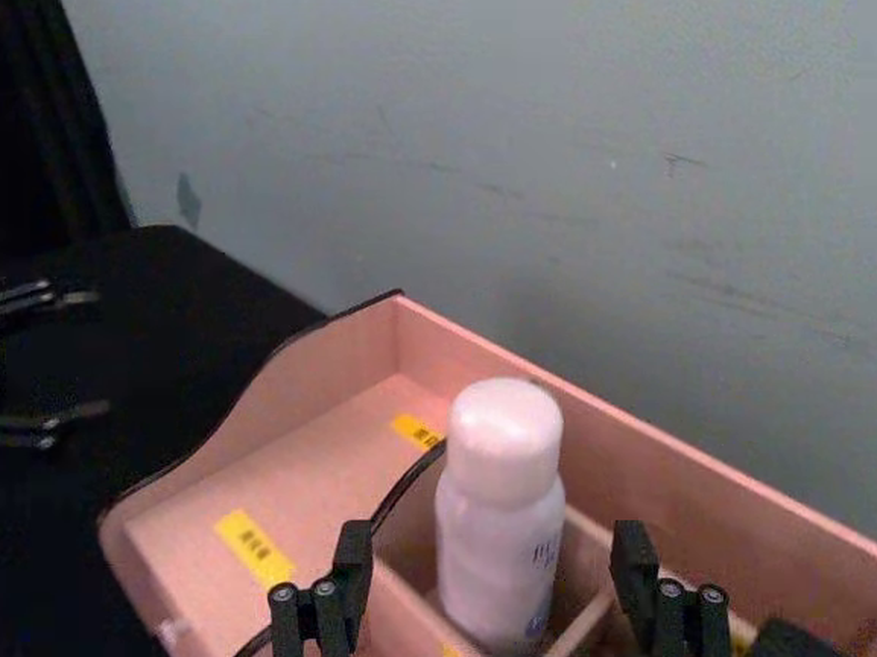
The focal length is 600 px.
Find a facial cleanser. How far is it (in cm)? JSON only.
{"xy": [500, 511], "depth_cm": 18.3}
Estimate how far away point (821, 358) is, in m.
0.286
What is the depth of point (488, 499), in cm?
18.2
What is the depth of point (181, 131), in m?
0.668
